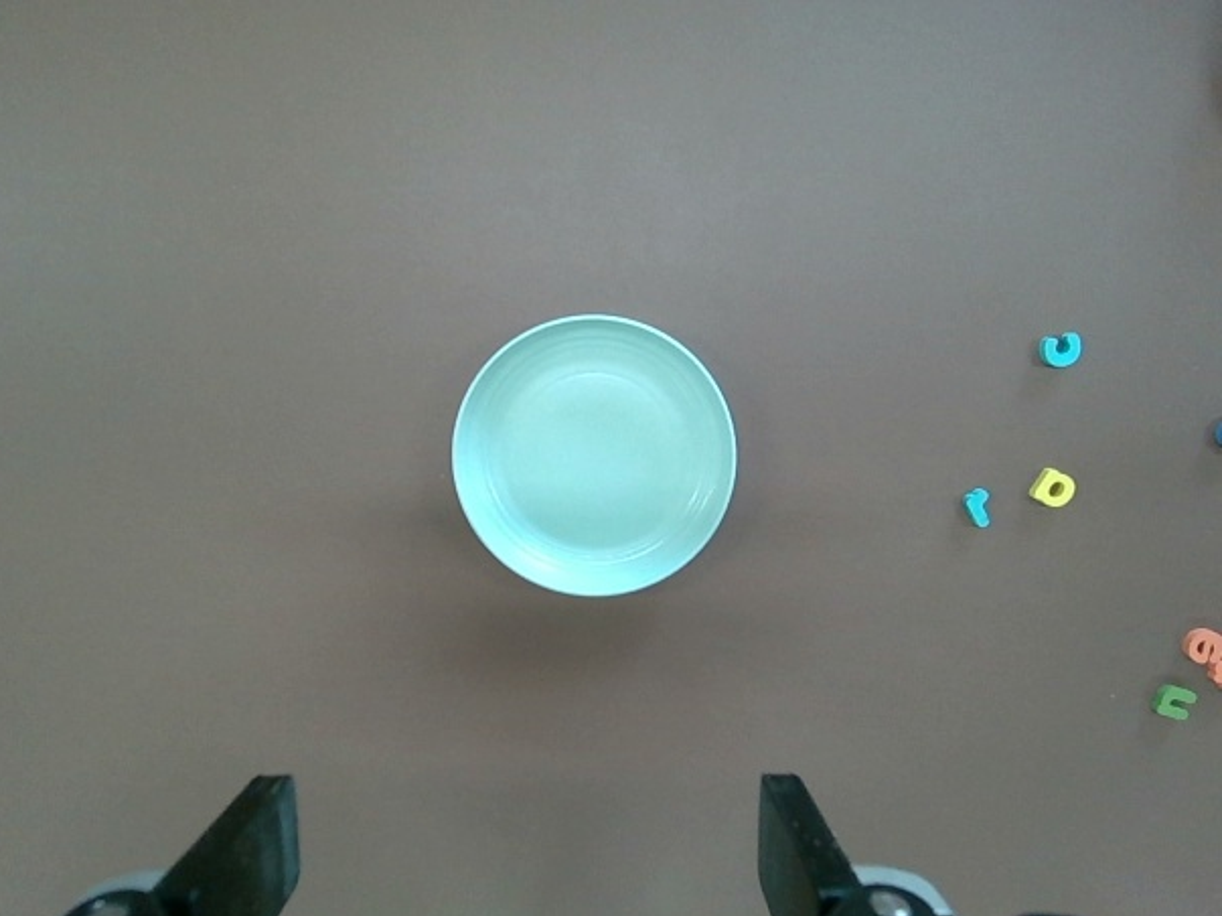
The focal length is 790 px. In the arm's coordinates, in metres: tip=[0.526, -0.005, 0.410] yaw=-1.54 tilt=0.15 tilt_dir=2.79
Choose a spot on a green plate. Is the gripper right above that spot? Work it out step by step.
Green plate: pixel (594, 456)
Going straight down, the gripper lands at: (598, 450)
Gap right in the picture ≈ -0.002 m
Gap up in the picture ≈ -0.005 m
Picture right, in the arm's axes = (cos(yaw), sin(yaw)) = (cos(-1.54), sin(-1.54)) = (0.031, -1.000)
Picture up, in the arm's axes = (-sin(yaw), cos(yaw)) = (1.000, 0.031)
Move = gap right × picture right + gap up × picture up = -0.002 × (0.031, -1.000) + (-0.005) × (1.000, 0.031) = (-0.005, 0.002) m
Goal = tip + move = (0.526, -0.005) + (-0.005, 0.002) = (0.521, -0.003) m
Distance to move = √((-0.005)² + 0.002²) = 0.005 m
Lined up (within 0.02 m)? 0.005 < 0.02, so yes
